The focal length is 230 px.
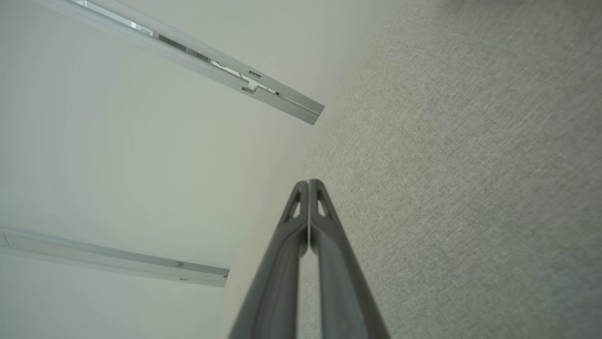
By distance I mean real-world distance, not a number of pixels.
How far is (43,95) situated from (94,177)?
0.307 metres

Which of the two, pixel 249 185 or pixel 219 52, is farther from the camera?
pixel 249 185

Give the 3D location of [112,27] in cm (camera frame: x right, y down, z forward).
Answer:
(-47.1, -35.3, 55.6)

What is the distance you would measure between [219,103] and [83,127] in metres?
0.446

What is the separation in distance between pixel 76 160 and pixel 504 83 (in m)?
1.110

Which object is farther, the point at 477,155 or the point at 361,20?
the point at 361,20

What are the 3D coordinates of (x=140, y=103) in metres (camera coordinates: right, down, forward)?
(-0.480, -0.192, 0.682)

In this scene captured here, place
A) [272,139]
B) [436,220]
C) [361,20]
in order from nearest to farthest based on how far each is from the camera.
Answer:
[436,220], [361,20], [272,139]

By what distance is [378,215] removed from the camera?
0.212 meters

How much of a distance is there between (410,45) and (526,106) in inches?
6.41

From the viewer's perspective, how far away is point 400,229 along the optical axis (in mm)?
187

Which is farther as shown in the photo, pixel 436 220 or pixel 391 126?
pixel 391 126

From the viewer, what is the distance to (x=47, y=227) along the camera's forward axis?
3.016ft

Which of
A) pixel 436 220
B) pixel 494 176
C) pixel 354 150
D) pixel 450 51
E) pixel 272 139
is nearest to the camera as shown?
pixel 494 176

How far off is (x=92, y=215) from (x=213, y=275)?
612mm

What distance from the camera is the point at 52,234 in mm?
927

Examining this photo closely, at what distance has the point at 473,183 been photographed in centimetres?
14.9

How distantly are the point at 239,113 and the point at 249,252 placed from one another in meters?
0.418

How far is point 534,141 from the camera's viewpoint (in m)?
0.128

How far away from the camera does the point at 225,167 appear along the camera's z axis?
0.843m

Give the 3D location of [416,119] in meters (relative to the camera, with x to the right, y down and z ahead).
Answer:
(0.106, -0.044, 0.211)

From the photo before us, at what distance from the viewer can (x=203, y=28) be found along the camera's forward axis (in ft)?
1.904

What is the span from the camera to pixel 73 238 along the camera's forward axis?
996mm
